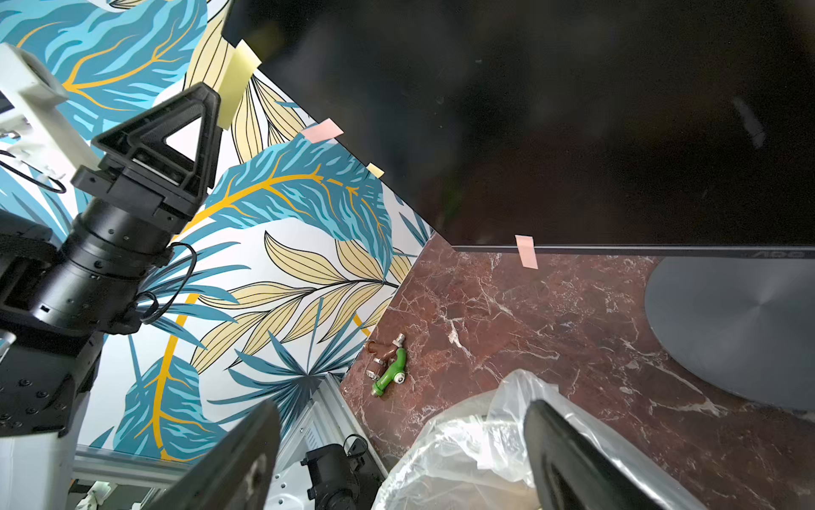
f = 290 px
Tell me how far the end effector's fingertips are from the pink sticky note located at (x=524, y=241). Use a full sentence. Distance from the claw tips to the pink sticky note located at (x=524, y=241) is estimated at 297mm.
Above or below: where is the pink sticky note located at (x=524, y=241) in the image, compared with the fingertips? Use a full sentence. In the image, the pink sticky note located at (x=524, y=241) is above the fingertips.
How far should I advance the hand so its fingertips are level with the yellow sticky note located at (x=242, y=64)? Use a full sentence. The yellow sticky note located at (x=242, y=64) lies ahead of the gripper tips, along the gripper axis, by 231mm.
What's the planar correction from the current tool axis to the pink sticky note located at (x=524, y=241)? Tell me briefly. It's 147mm right and 57mm down in the gripper's frame.
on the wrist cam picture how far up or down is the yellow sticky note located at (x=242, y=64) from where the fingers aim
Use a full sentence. In the eye-in-hand camera, the up/down gap between the gripper's aim and the yellow sticky note located at (x=242, y=64) is 112mm up.
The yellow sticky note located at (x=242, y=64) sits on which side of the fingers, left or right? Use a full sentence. In the photo, the yellow sticky note located at (x=242, y=64) is found to the left of the gripper.
